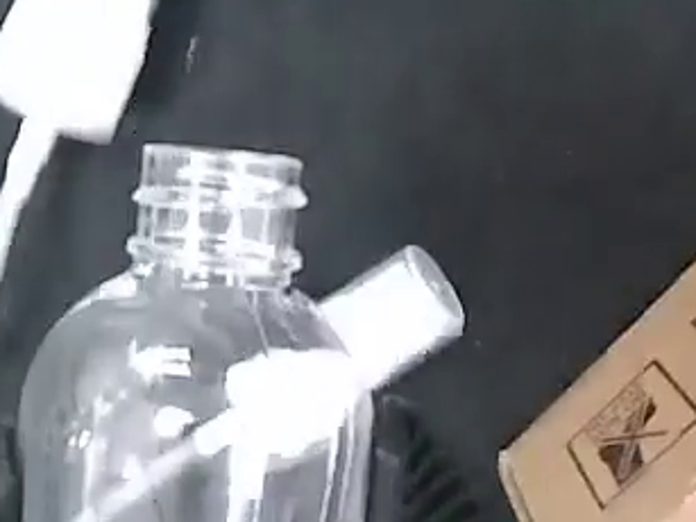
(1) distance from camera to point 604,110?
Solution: In this image, the depth of point 604,110 is roughly 18.8cm.
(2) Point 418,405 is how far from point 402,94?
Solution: Point 402,94 and point 418,405 sit about 6.2cm from each other.
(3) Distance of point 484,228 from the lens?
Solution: Point 484,228 sits 19.4cm from the camera.
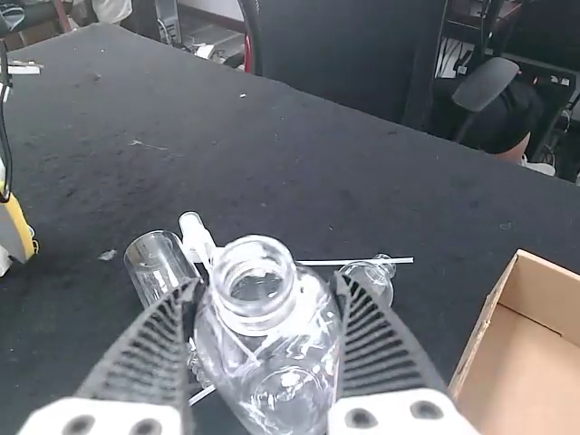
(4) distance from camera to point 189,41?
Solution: In this image, the depth of point 189,41 is roughly 204.1cm.
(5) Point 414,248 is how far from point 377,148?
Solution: Point 377,148 and point 414,248 sit about 13.0cm from each other.
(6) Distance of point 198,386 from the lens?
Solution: Point 198,386 sits 24.2cm from the camera.
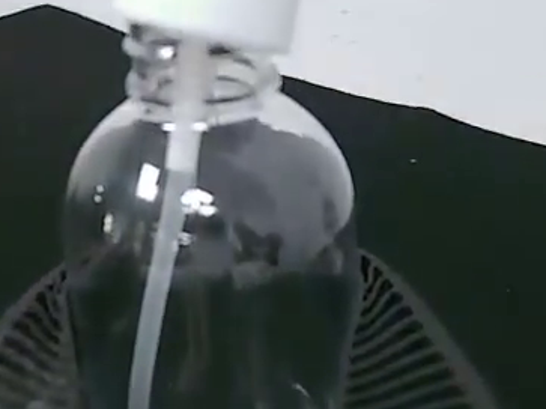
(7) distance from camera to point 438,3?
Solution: In this image, the depth of point 438,3 is roughly 31.1cm.
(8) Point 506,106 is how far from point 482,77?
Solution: Point 482,77 and point 506,106 sit about 1.7cm from each other.
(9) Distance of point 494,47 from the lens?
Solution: Point 494,47 sits 30.7cm from the camera.
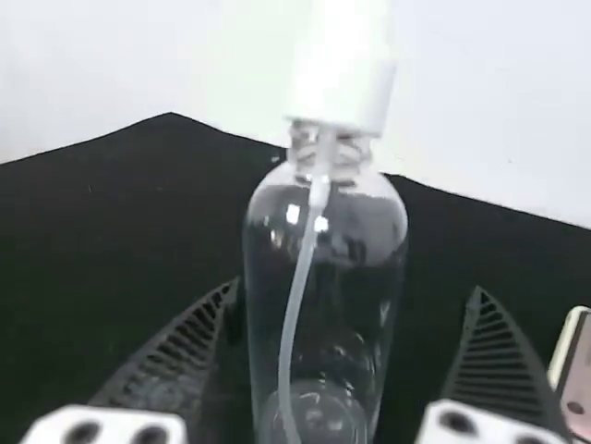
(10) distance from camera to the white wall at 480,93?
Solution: In this image, the depth of the white wall at 480,93 is roughly 28.5cm.
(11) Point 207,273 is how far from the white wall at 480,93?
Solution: The white wall at 480,93 and point 207,273 sit about 21.6cm from each other.
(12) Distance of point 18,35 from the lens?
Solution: Point 18,35 sits 56.7cm from the camera.
